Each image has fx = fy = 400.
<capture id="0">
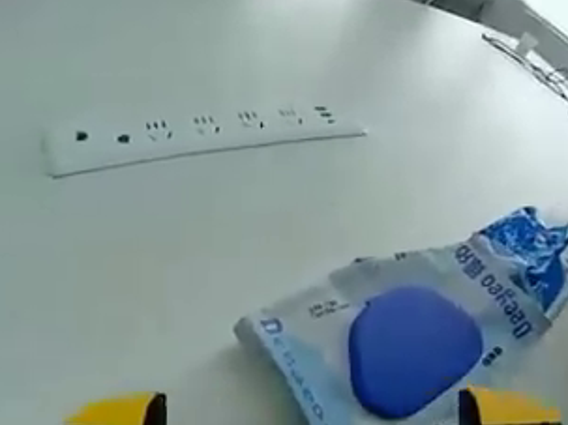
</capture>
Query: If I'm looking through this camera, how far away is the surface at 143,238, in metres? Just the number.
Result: 0.231
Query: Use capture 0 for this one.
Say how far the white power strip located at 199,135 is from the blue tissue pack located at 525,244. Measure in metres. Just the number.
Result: 0.307
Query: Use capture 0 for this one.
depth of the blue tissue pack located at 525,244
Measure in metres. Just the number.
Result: 0.320
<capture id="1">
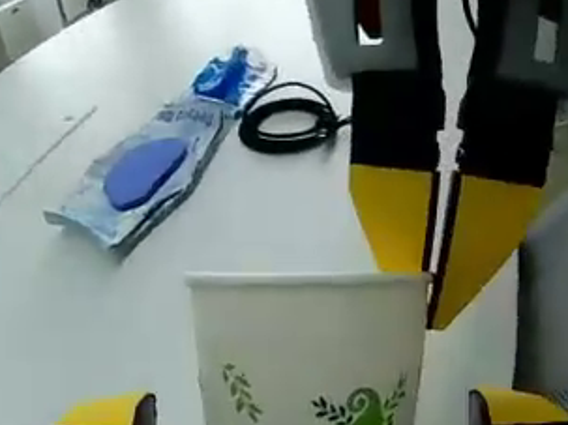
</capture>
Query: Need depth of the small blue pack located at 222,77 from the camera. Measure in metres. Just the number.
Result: 0.485
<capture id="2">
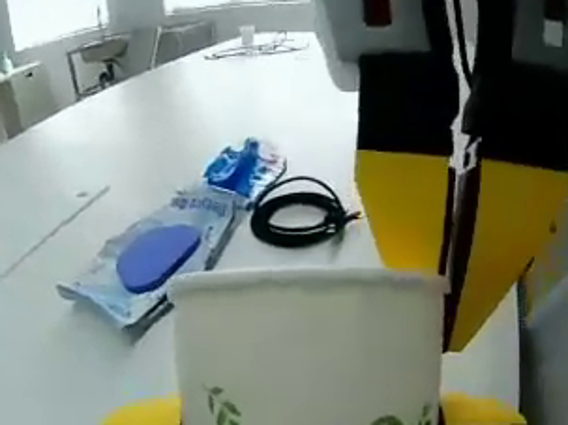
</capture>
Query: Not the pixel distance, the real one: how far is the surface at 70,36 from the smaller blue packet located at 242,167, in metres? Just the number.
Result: 3.608
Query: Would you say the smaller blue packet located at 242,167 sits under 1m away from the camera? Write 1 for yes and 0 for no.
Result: 1
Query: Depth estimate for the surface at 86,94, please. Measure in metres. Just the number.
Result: 2.870
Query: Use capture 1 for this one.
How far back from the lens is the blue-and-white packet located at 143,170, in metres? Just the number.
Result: 0.392
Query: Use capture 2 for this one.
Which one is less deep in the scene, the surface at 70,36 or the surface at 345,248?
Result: surface at 345,248
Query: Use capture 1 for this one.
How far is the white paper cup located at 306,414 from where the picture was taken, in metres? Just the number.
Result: 0.077
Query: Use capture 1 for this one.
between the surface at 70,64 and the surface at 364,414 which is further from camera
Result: surface at 70,64
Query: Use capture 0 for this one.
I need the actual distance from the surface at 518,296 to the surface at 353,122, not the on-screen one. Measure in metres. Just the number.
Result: 0.234
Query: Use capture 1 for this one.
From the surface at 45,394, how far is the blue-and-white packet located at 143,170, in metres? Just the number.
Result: 0.239
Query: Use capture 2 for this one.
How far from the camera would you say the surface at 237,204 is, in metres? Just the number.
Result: 0.476
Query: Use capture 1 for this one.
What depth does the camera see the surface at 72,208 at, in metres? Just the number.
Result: 0.356
